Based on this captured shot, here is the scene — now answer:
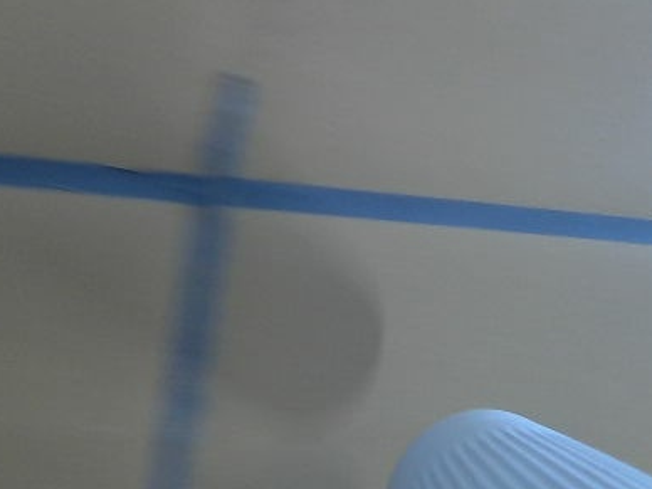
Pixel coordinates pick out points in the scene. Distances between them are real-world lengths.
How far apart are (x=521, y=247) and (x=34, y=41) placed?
0.567 feet

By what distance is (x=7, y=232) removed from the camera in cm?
23.7

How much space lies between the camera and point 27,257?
239 millimetres

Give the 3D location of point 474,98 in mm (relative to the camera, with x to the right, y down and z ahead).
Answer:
(51, -50, 268)

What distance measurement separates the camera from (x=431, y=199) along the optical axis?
26.7 centimetres

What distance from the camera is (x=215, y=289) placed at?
0.253 metres

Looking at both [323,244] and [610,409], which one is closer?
[323,244]

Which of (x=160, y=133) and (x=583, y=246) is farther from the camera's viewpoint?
(x=583, y=246)

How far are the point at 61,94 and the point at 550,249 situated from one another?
6.77 inches

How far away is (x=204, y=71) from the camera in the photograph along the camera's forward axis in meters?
0.246

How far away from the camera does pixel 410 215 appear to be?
26.6 cm

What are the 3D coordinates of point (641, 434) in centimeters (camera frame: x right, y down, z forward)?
(12.1, 7.3, 29.6)

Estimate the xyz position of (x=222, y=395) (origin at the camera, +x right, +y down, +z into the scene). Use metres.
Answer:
(-0.034, 0.049, 0.256)

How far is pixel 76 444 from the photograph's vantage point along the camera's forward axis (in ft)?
0.809

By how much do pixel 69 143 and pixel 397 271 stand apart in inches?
4.43

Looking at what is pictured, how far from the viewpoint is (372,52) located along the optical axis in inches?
10.16

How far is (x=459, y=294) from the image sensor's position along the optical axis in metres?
0.273

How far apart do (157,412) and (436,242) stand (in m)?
0.108

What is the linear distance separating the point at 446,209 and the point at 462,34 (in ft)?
0.195

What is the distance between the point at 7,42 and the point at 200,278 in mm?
90

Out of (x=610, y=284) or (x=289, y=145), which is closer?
(x=289, y=145)
